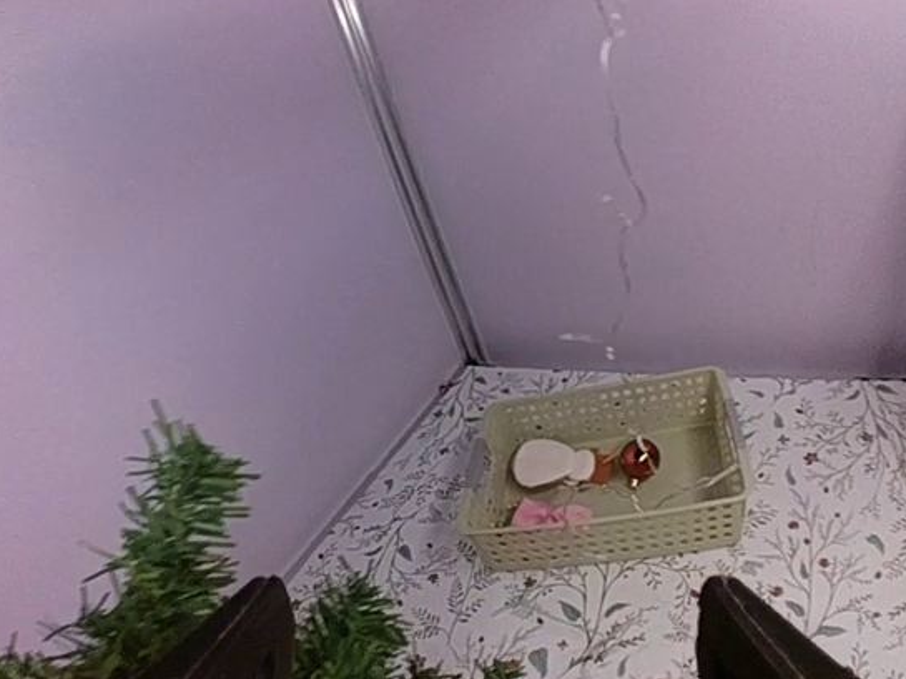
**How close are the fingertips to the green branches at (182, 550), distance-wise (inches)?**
5.1 in

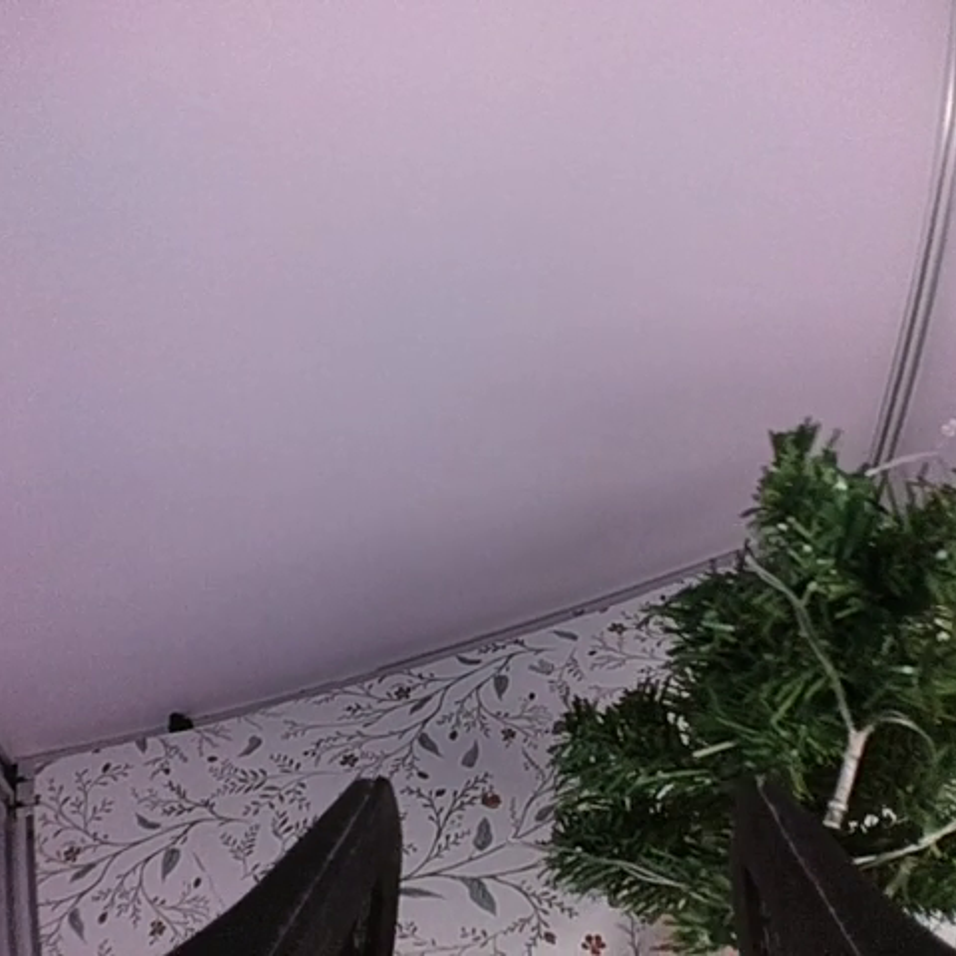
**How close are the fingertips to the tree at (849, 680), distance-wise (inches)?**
5.2 in

